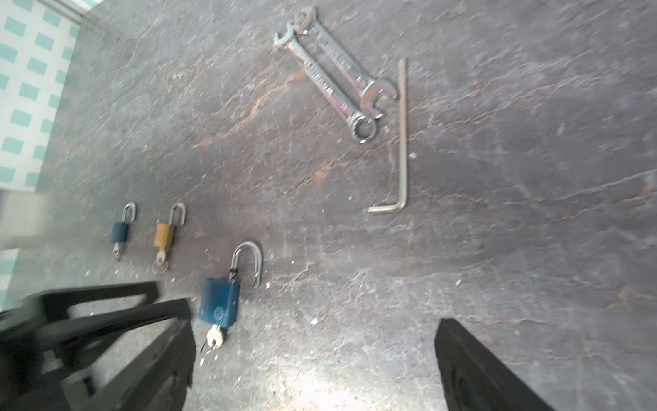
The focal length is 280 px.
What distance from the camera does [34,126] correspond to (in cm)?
59.5

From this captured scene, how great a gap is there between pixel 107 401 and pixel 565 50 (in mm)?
263

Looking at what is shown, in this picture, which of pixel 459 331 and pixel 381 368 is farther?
pixel 381 368

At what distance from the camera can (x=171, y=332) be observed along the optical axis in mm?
85

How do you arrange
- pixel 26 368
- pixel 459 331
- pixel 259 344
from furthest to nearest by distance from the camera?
pixel 259 344, pixel 26 368, pixel 459 331

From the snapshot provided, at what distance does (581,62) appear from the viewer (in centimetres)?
17.1

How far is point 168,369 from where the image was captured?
8.1 cm

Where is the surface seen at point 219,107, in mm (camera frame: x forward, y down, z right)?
(317, -109, -130)

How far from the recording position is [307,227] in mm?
241

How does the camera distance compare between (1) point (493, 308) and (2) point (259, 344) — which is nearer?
(1) point (493, 308)

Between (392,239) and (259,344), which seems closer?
(392,239)

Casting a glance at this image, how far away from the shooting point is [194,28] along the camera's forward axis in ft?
1.202

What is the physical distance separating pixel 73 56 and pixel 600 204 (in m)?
0.896

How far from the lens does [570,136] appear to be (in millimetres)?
169

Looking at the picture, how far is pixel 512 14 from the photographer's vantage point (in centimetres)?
19.0

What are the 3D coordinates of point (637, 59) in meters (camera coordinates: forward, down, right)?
(0.160, -0.078, 0.174)

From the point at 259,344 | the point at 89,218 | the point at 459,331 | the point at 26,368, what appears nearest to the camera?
the point at 459,331

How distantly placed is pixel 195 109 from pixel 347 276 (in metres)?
0.272

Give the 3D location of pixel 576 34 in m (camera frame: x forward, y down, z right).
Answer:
(0.173, -0.101, 0.154)

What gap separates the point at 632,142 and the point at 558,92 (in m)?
0.044

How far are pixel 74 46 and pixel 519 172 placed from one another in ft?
2.869

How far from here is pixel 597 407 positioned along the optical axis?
153 millimetres

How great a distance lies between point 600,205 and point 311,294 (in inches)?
7.47
